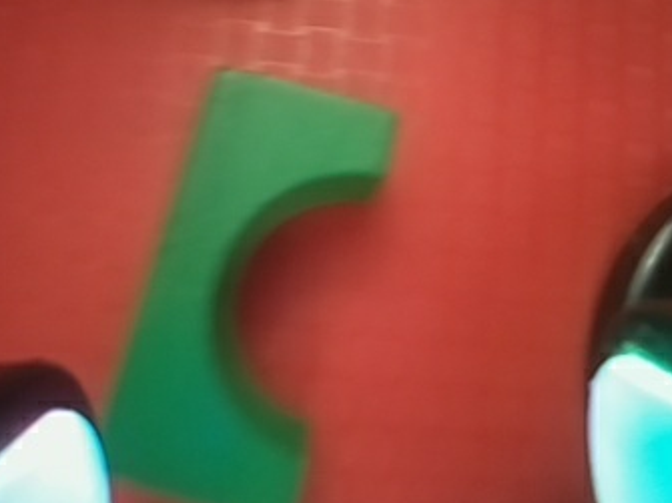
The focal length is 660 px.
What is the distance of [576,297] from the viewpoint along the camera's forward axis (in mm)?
127

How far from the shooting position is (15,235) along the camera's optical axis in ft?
0.411

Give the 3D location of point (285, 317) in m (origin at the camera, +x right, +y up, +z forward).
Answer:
(-0.009, -0.012, 0.125)

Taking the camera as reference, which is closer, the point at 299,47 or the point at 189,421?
the point at 189,421

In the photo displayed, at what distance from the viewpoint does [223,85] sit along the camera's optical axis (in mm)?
98

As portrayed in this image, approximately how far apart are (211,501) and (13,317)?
2.24 inches

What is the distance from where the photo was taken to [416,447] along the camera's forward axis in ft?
0.407

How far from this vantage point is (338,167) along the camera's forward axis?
0.098 meters

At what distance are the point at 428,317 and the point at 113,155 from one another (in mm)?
68

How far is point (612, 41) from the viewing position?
13.1cm

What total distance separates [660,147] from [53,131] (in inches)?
4.76

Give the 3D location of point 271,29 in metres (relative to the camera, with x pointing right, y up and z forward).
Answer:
(-0.013, 0.044, 0.130)

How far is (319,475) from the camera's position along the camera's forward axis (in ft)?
0.405

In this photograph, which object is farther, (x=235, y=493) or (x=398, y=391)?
(x=398, y=391)

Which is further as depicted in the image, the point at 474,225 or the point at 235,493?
the point at 474,225

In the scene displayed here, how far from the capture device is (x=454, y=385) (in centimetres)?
12.5

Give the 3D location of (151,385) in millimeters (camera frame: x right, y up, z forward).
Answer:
(-26, -19, 94)

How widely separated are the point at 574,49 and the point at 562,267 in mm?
45

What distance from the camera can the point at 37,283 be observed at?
12.5 centimetres

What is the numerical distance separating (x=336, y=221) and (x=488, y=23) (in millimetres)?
52

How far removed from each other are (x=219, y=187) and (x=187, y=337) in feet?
0.071
